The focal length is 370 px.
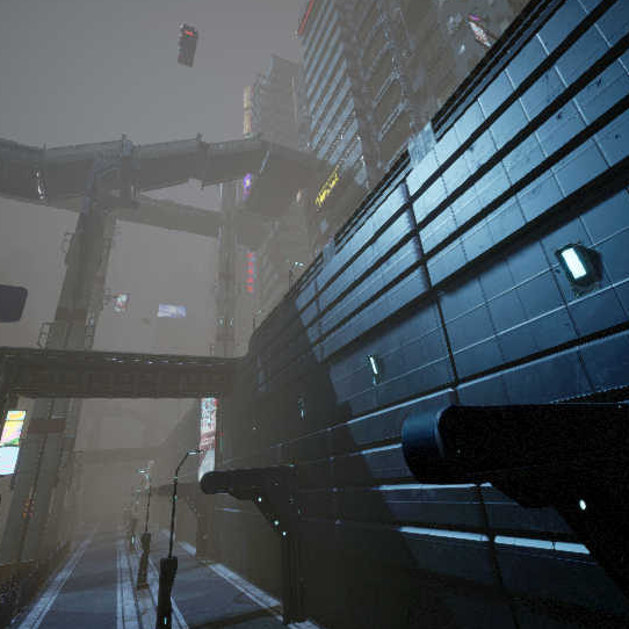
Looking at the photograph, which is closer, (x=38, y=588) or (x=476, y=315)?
(x=476, y=315)

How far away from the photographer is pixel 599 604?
17.5 ft

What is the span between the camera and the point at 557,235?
21.2 feet

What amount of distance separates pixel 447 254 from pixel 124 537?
5349cm

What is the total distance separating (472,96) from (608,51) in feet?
11.4

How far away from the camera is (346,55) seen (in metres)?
38.8

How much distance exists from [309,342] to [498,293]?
8.90 m

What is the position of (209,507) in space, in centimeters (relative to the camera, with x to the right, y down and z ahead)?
(-788, 1451, 2897)

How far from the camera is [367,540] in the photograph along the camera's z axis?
10.5m

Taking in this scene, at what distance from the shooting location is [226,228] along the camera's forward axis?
181 feet

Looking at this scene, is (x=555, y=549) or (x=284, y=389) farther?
(x=284, y=389)

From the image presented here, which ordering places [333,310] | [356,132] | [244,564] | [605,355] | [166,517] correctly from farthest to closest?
1. [166,517]
2. [356,132]
3. [244,564]
4. [333,310]
5. [605,355]

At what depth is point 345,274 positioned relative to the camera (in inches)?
515

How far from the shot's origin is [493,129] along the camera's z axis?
7695 millimetres

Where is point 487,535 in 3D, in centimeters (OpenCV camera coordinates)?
(335, 423, 722)

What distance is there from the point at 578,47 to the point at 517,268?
13.0 ft

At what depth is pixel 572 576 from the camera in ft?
18.6

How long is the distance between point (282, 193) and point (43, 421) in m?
34.7

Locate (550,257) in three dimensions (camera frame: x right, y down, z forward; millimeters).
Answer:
(4292, -1053, 6563)

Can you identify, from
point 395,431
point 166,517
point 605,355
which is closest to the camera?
point 605,355

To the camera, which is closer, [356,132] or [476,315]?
[476,315]

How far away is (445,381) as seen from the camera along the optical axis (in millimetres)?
8634

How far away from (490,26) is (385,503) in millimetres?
30224
